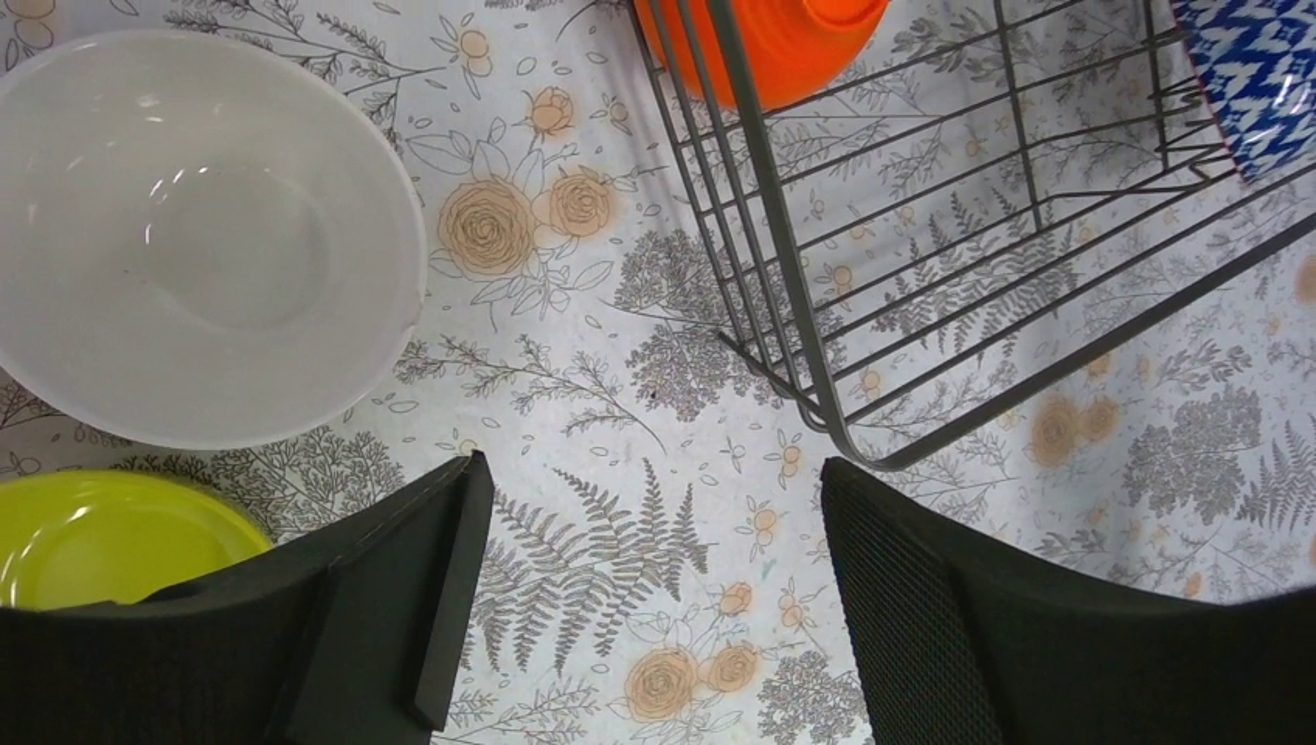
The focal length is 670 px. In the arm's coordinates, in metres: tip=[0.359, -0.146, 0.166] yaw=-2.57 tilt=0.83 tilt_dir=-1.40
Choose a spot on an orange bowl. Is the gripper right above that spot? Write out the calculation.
Orange bowl: pixel (806, 38)
Spot straight below the gripper: (516, 381)
Offset right in the picture ≈ 0.088 m
Offset up in the picture ≈ 0.128 m
Picture right, in the arm's axes = (cos(yaw), sin(yaw)) = (cos(-2.57), sin(-2.57)) = (-0.841, -0.541)
Picture up, in the arm's axes = (-sin(yaw), cos(yaw)) = (0.541, -0.841)
Move = offset right × picture right + offset up × picture up = 0.088 × (-0.841, -0.541) + 0.128 × (0.541, -0.841) = (-0.005, -0.155) m
Target = tip + move = (0.359, -0.146) + (-0.005, -0.155) = (0.354, -0.301) m
Distance to move = √((-0.005)² + (-0.155)²) = 0.155 m
Lined up (within 0.02 m)? 0.155 ≥ 0.02, so no
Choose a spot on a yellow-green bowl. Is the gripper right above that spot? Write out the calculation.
Yellow-green bowl: pixel (112, 534)
Spot straight below the gripper: (516, 381)
Offset right in the picture ≈ -0.145 m
Offset up in the picture ≈ -0.047 m
Picture right, in the arm's axes = (cos(yaw), sin(yaw)) = (cos(-2.57), sin(-2.57)) = (-0.841, -0.541)
Picture up, in the arm's axes = (-sin(yaw), cos(yaw)) = (0.541, -0.841)
Move = offset right × picture right + offset up × picture up = -0.145 × (-0.841, -0.541) + (-0.047) × (0.541, -0.841) = (0.097, 0.118) m
Target = tip + move = (0.359, -0.146) + (0.097, 0.118) = (0.456, -0.028) m
Distance to move = √(0.097² + 0.118²) = 0.153 m
Lined up (within 0.02 m)? 0.153 ≥ 0.02, so no
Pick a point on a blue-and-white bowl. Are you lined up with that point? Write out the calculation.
Blue-and-white bowl: pixel (1250, 34)
Spot straight below the gripper: (516, 381)
Offset right in the picture ≈ 0.313 m
Offset up in the picture ≈ 0.155 m
Picture right, in the arm's axes = (cos(yaw), sin(yaw)) = (cos(-2.57), sin(-2.57)) = (-0.841, -0.541)
Picture up, in the arm's axes = (-sin(yaw), cos(yaw)) = (0.541, -0.841)
Move = offset right × picture right + offset up × picture up = 0.313 × (-0.841, -0.541) + 0.155 × (0.541, -0.841) = (-0.179, -0.300) m
Target = tip + move = (0.359, -0.146) + (-0.179, -0.300) = (0.180, -0.446) m
Distance to move = √((-0.179)² + (-0.300)²) = 0.349 m
Lined up (within 0.02 m)? 0.349 ≥ 0.02, so no
